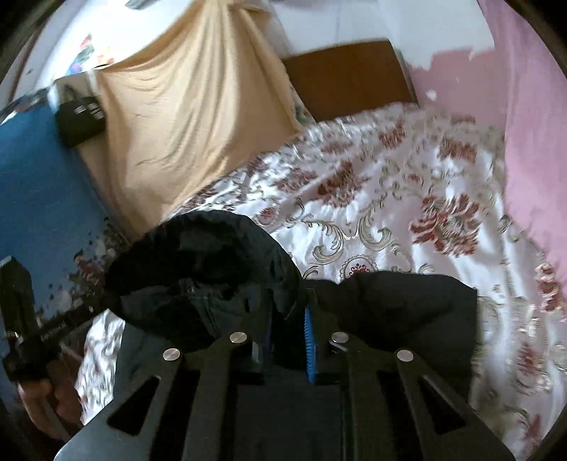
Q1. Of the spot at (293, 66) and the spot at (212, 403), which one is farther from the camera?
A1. spot at (293, 66)

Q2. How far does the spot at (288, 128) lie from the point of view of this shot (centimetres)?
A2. 118.8

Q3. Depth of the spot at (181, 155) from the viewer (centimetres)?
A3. 93.7

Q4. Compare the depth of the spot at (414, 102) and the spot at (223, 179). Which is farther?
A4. spot at (414, 102)

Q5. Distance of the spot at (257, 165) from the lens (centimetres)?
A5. 94.8

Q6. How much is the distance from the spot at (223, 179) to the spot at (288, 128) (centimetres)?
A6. 59.4

